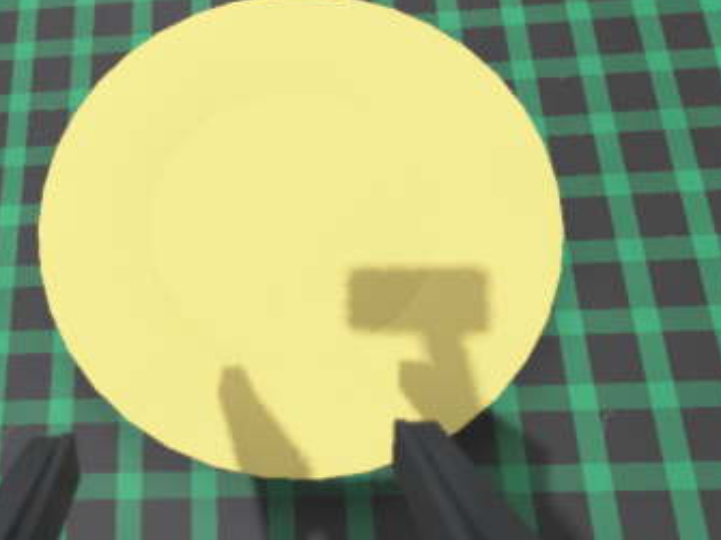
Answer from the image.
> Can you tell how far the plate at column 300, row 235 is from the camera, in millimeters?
267 mm.
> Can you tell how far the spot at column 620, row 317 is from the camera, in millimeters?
278 mm.
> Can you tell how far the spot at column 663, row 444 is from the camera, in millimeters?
264 mm.
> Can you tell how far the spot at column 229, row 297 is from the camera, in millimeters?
254 mm.
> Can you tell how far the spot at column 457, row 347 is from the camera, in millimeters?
253 mm.
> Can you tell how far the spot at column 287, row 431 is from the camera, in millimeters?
233 mm.
